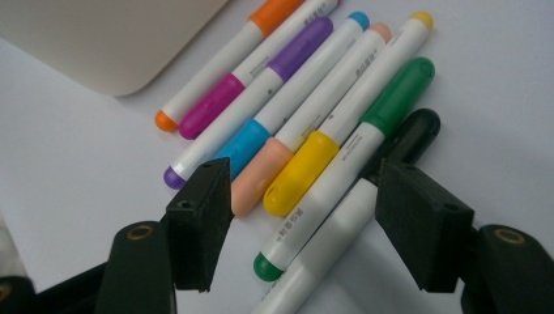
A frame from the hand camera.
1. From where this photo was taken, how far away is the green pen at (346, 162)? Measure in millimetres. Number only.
139
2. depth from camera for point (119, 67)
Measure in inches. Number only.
7.0
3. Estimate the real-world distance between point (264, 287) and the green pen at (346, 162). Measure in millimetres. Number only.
75
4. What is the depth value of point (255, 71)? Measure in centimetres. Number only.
17.2
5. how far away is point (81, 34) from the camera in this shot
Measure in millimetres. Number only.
150
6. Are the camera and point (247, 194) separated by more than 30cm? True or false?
False
